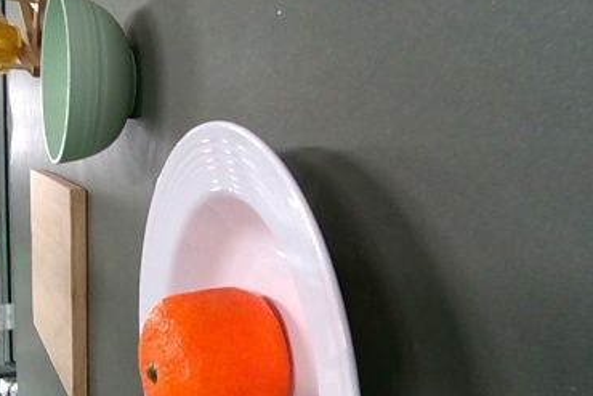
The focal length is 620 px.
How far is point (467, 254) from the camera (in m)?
0.19
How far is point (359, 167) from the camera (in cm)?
23.3
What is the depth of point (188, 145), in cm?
28.8
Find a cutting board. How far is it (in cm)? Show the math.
Location: (56, 201)
Edges: (58, 178), (60, 377)
Span in the image = √((60 − 58)² + (377 − 178)²) = 199 px
Real span ≈ 23.8 cm
Distance = focal length × real span ÷ span in the image = 620 × 23.8 ÷ 199 = 74.2 cm
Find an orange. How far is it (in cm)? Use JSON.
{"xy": [213, 355], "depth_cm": 24.9}
